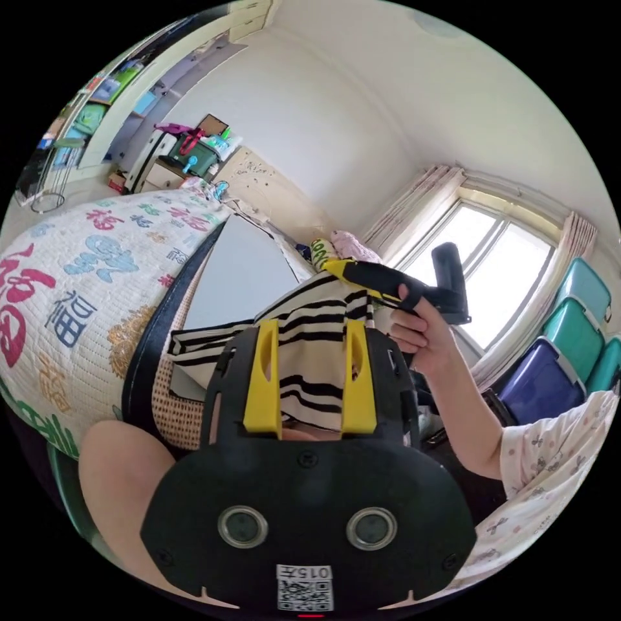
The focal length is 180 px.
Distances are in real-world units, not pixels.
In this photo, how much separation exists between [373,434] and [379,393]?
19mm

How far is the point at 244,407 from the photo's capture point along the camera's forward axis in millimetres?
66

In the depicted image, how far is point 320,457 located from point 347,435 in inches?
0.70

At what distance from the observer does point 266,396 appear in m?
0.071

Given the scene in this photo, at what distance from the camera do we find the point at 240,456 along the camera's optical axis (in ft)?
0.147

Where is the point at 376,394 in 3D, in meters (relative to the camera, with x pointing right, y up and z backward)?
(0.027, -0.034, -0.072)

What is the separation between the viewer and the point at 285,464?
0.144 ft

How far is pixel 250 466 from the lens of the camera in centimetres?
4.2

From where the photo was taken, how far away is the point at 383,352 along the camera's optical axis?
9.1 cm

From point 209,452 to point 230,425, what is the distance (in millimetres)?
15

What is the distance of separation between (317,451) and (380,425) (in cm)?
2.7

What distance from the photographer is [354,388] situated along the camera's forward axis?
0.075 m

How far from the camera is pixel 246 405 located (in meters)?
0.067

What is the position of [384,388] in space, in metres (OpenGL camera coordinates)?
(0.031, -0.032, -0.074)

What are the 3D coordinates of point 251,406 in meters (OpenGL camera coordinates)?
(-0.026, -0.037, -0.067)

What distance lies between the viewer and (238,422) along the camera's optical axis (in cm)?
6.1
